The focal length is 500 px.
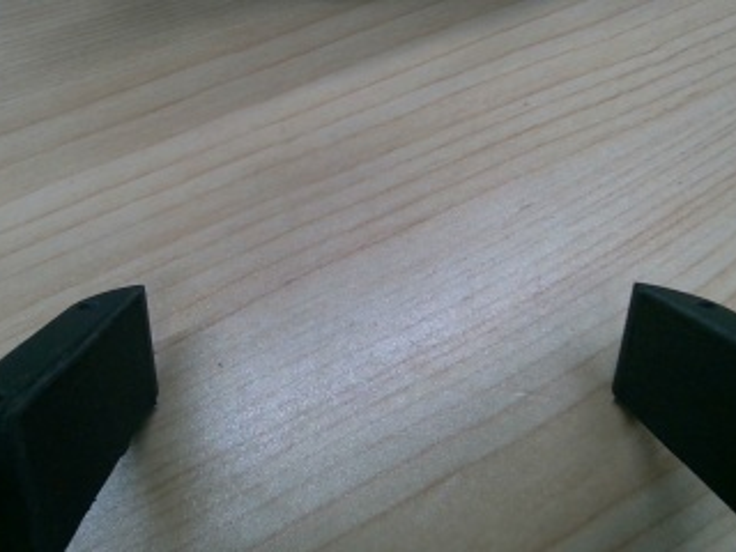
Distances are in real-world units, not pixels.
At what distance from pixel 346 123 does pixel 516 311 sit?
86 millimetres

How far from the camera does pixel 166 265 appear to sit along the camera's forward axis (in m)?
0.14

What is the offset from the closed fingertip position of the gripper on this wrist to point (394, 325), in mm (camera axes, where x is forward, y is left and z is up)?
(25, -6, -6)

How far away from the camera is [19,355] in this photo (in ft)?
0.22

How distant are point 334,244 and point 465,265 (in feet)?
0.13

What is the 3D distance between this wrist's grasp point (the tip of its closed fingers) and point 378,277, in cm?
3.3

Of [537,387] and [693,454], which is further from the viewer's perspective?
[537,387]

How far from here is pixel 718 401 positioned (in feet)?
0.27

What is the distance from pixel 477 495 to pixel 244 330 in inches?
2.85

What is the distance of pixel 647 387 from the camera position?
0.10m

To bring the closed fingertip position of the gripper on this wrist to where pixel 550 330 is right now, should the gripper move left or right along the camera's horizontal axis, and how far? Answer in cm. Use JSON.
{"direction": "right", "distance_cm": 4.9}

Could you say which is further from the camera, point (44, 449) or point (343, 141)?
point (343, 141)

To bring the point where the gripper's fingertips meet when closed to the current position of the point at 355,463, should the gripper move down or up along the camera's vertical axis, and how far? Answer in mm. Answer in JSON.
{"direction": "down", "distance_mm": 38}

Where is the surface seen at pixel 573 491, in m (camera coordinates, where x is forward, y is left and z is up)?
(0.122, -0.048, -0.051)

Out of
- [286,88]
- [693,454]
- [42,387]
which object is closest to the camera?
[42,387]

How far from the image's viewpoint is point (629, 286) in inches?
5.85

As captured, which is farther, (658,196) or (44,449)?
(658,196)

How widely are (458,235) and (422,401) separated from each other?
0.172 feet

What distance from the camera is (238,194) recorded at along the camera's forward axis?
0.520 feet

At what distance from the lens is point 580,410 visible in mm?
131

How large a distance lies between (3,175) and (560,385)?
186 millimetres

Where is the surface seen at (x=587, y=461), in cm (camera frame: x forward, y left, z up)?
(12.5, -5.3, -4.5)

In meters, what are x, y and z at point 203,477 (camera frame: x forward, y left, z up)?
(0.118, 0.040, -0.049)

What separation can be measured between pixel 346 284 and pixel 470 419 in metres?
0.05

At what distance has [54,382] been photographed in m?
0.06

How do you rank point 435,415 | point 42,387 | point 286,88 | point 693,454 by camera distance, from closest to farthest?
point 42,387 → point 693,454 → point 435,415 → point 286,88

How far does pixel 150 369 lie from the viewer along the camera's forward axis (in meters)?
0.09
